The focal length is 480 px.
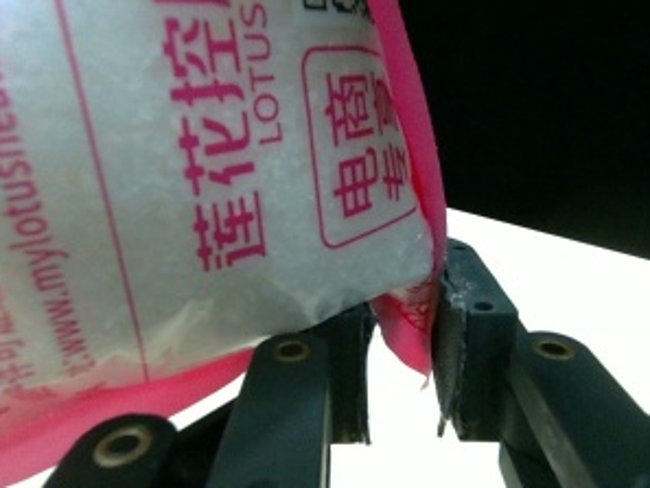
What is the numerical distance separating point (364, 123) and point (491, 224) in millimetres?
265

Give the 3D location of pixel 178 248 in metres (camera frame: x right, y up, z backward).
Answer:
(-0.019, -0.001, -0.063)

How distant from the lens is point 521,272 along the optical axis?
0.267 m

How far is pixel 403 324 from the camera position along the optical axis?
0.089 meters

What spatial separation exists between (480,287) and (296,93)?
0.045 meters

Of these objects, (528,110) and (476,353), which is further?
(528,110)

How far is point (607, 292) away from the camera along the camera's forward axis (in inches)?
9.55

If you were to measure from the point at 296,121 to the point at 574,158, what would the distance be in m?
0.379

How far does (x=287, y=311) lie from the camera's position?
0.248 feet

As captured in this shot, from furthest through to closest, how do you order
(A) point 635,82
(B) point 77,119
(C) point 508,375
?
(A) point 635,82 → (C) point 508,375 → (B) point 77,119

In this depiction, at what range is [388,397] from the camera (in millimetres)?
203

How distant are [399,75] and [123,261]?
4.6 cm

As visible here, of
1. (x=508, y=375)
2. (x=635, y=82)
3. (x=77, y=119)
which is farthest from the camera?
(x=635, y=82)

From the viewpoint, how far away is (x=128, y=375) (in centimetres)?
7.1

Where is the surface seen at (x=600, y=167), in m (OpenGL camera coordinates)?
(0.221, 0.061, -0.366)

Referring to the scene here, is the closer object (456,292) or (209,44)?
(209,44)

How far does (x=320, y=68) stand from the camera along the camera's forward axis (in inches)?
2.44

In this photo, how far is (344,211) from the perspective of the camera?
0.071m

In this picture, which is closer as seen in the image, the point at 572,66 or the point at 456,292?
the point at 456,292

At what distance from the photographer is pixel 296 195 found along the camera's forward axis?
67mm

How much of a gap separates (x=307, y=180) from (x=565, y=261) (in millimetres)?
247

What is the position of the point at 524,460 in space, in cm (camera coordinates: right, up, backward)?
(3.0, -3.3, -6.9)

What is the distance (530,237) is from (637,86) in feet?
0.518
